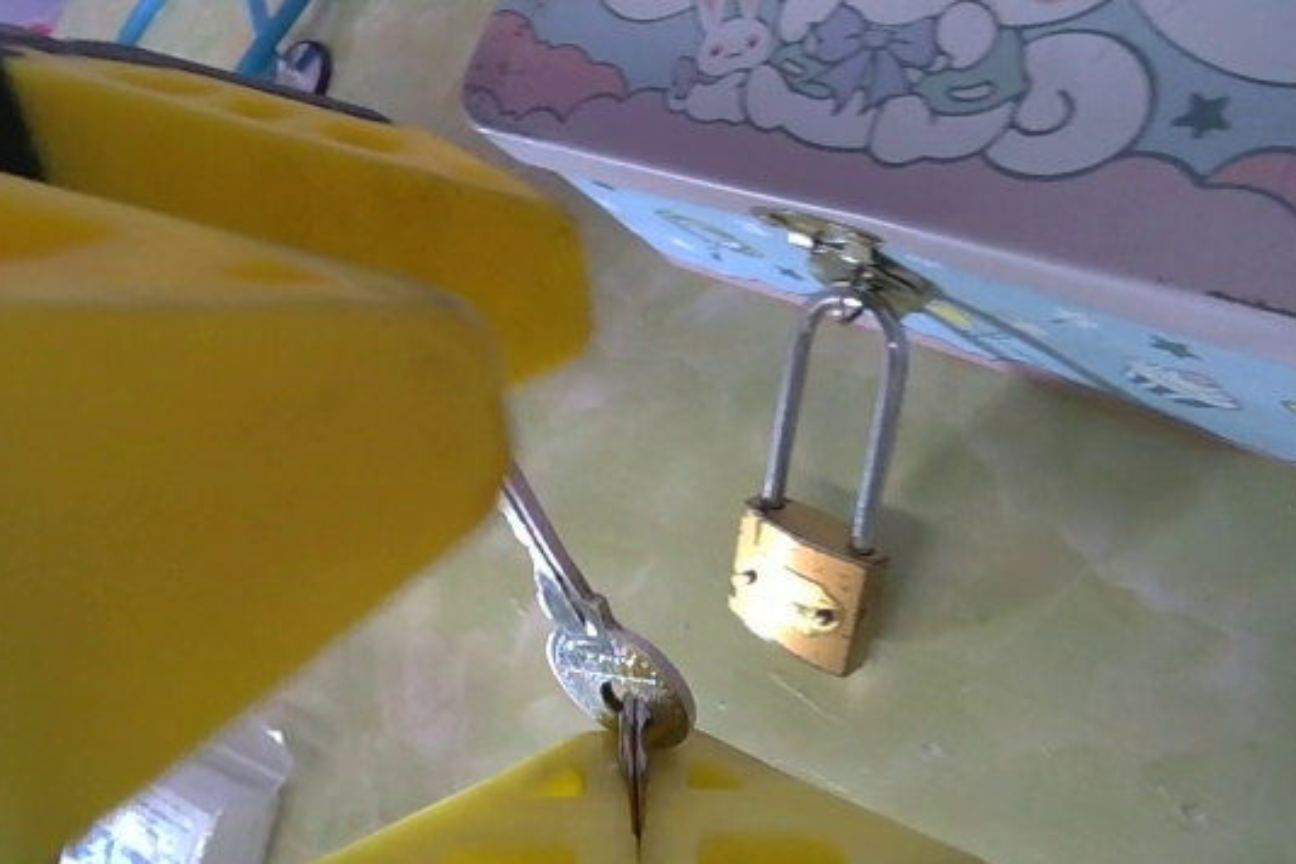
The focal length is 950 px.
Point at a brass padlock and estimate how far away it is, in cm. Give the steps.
Pixel: (809, 576)
Endpoints: (795, 654), (856, 288)
Apparent span = sqrt((856 - 795)**2 + (654 - 288)**2) = 371 px
True span ~ 7.2 cm
Depth = focal length * true span / apparent span = 950 * 7.2 / 371 = 18.4 cm
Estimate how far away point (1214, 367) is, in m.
0.126
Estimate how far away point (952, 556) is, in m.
0.185
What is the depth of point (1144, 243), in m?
0.109
